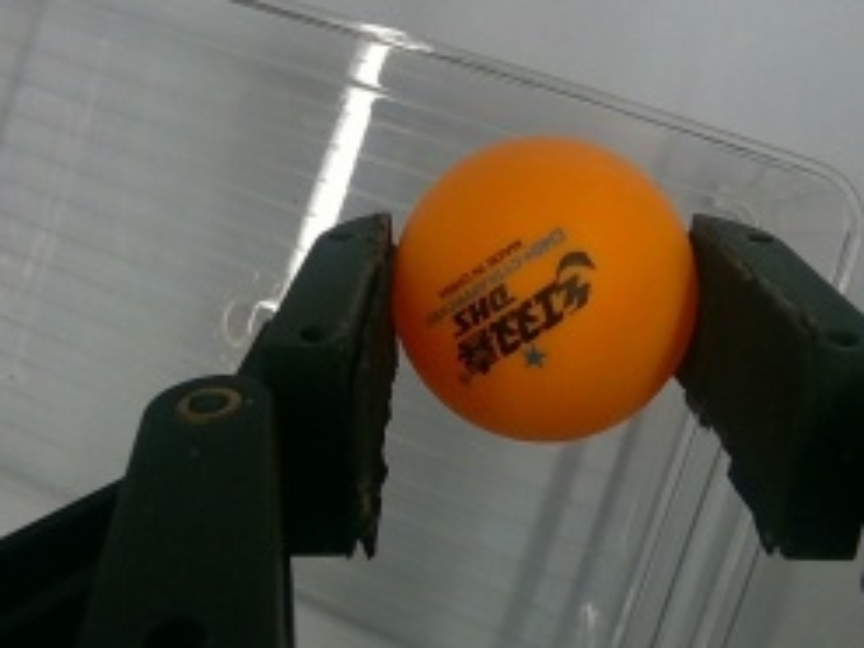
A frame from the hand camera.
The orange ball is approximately 34 mm in width.
